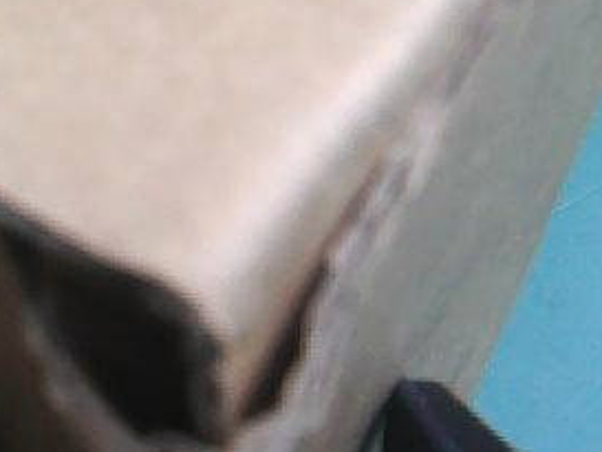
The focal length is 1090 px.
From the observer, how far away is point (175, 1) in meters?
0.074

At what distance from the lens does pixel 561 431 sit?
0.252 meters

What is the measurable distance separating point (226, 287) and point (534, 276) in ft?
0.709

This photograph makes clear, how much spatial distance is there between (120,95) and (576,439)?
8.01 inches

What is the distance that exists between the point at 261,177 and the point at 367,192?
0.48 inches

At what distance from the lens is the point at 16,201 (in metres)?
0.065

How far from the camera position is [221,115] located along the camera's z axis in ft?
0.226

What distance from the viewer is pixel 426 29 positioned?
7.5 centimetres

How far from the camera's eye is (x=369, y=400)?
0.115 meters

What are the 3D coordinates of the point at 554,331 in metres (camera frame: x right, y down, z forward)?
(0.058, 0.024, 0.265)

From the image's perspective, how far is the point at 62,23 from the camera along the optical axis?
0.072 meters

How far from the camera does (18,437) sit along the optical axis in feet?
0.351

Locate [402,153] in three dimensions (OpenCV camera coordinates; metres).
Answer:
(0.007, -0.005, 0.079)

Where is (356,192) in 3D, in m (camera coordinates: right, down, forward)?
(0.004, -0.002, 0.076)

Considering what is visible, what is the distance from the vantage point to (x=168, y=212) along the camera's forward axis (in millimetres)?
65

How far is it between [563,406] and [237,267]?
20.4 cm

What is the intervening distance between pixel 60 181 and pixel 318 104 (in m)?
0.017

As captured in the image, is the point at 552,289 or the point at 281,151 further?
the point at 552,289

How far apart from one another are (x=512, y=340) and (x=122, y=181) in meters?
0.208
